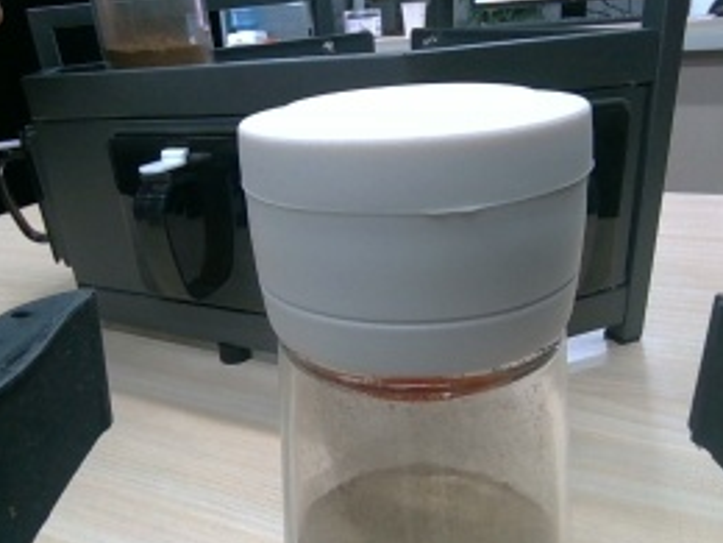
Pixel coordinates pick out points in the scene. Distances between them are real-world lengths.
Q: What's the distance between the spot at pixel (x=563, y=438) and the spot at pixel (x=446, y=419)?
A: 1.2 in
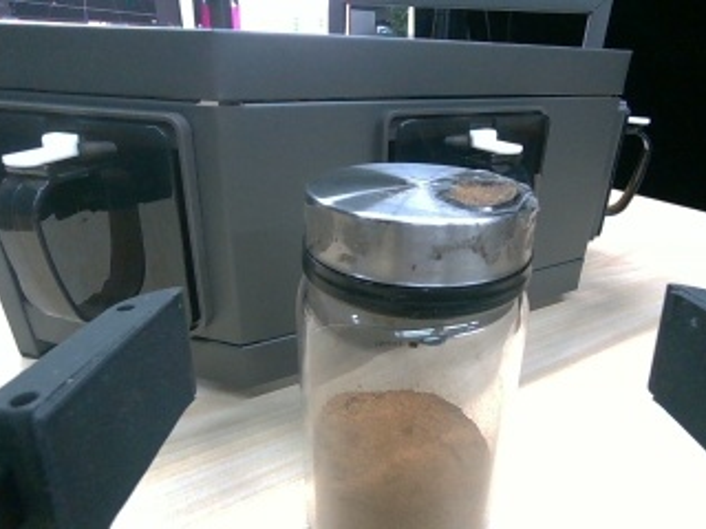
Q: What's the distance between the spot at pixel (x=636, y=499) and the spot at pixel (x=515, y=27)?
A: 54.4 in
